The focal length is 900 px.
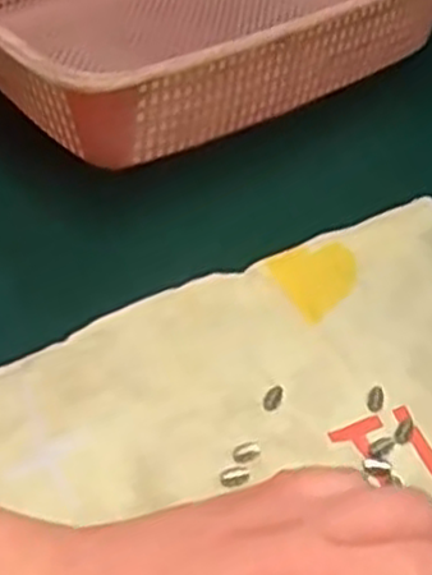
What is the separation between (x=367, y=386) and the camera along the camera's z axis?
14.26 inches

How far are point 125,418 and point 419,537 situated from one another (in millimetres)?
142

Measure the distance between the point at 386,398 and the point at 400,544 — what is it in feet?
0.400

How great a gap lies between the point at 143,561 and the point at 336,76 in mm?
321

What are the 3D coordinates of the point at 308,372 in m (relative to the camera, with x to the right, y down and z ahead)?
(0.038, 0.035, 0.368)

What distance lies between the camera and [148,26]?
597 millimetres

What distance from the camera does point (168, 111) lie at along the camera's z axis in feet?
1.386

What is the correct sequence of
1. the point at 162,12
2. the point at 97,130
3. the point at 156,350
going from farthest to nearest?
the point at 162,12 → the point at 97,130 → the point at 156,350

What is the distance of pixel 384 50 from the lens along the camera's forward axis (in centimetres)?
49.6

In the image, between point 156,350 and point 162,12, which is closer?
point 156,350

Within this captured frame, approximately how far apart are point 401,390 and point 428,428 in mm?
19

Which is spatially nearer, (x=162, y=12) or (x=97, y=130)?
(x=97, y=130)

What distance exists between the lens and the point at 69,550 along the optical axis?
0.808ft

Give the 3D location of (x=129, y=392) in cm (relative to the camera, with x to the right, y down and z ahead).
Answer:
(-3.4, 4.1, 35.7)

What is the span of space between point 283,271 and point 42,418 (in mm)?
125

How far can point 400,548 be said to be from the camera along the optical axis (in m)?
0.239

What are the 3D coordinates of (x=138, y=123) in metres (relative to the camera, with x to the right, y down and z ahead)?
(-0.036, -0.078, 0.421)

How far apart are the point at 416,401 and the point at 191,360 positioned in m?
0.092

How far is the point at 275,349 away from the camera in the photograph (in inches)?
14.74

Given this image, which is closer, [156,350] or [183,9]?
[156,350]

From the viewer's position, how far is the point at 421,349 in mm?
379

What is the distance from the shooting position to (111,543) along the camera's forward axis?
249mm

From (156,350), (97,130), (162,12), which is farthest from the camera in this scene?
(162,12)
